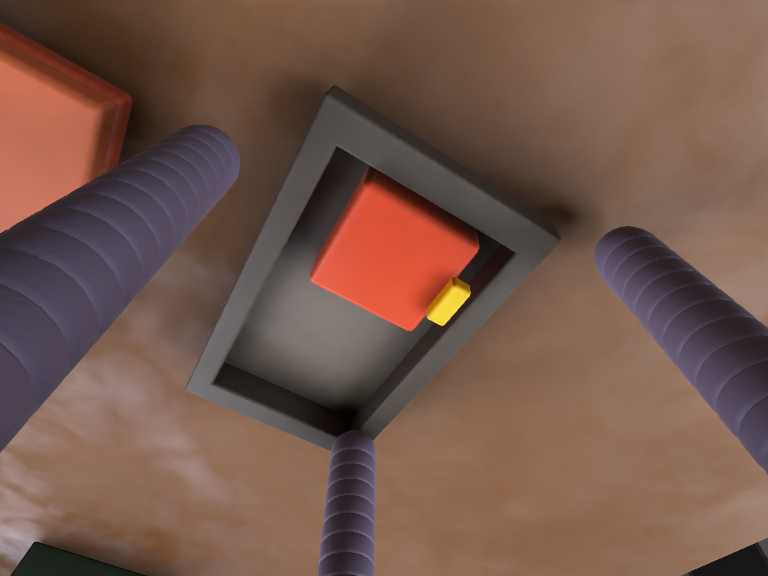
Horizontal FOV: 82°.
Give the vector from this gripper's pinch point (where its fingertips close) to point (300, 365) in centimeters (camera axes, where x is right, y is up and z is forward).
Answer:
(-3.6, -2.7, 2.9)

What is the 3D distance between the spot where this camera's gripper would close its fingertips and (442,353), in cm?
2.4

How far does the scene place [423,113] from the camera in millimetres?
121

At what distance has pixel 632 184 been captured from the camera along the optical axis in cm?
12.8

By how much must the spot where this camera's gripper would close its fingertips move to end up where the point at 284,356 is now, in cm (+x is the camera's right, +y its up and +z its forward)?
(-4.2, -2.3, 2.7)

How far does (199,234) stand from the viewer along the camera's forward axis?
0.148 metres

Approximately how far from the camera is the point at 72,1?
113 mm

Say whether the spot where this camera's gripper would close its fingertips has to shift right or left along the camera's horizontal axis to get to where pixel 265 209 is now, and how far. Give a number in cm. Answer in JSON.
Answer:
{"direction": "left", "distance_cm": 4.2}

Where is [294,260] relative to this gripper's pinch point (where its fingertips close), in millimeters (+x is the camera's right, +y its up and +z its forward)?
(-33, 12, 3)

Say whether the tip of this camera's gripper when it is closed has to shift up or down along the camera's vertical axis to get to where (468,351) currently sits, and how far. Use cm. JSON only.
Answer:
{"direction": "down", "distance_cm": 2.1}

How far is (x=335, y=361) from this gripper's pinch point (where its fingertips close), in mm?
42

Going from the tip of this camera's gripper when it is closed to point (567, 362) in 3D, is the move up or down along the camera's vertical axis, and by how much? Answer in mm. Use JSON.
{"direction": "down", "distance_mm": 25}

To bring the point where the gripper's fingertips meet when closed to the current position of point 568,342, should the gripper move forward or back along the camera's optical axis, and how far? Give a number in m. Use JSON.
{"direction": "forward", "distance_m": 0.021}

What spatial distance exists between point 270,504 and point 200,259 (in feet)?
0.493

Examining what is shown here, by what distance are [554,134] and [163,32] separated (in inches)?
4.21

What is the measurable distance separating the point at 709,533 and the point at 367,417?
0.192 m

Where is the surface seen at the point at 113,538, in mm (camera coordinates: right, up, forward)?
(-164, -152, 270)

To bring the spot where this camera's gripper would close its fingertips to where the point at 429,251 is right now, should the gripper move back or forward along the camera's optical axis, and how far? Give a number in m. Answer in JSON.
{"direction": "back", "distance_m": 0.021}

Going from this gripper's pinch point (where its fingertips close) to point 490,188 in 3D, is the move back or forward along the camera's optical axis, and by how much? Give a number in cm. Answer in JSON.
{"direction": "back", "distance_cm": 2.2}

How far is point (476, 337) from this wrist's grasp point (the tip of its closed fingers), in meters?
0.041
